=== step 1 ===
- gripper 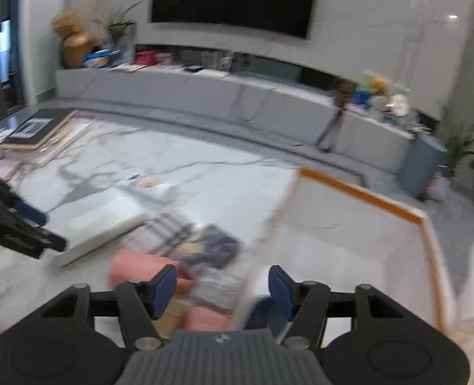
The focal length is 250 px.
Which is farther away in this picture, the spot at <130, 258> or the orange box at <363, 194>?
The orange box at <363, 194>

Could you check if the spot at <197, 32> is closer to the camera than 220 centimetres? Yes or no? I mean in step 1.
Yes

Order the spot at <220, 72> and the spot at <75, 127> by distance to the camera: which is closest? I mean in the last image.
The spot at <75, 127>

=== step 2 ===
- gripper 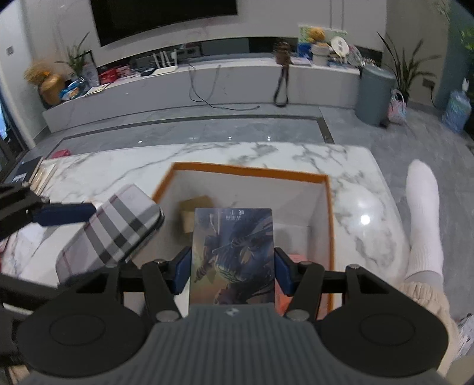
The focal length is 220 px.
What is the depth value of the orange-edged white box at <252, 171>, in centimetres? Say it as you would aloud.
Twenty-eight centimetres

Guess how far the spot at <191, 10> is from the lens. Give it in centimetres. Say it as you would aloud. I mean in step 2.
One hundred fourteen centimetres

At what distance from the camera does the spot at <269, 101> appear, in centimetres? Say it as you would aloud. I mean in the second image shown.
One hundred fifty-one centimetres

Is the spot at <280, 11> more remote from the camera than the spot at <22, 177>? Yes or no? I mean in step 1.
Yes

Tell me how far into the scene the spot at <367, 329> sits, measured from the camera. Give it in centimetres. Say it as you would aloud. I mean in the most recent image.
Five centimetres

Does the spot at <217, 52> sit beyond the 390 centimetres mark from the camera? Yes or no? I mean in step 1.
No

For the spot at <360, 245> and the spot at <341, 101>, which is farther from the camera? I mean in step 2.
The spot at <341, 101>

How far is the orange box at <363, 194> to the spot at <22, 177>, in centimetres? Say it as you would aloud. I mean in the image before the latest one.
Sixty-six centimetres

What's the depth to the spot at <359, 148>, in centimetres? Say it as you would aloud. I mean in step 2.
Forty-six centimetres

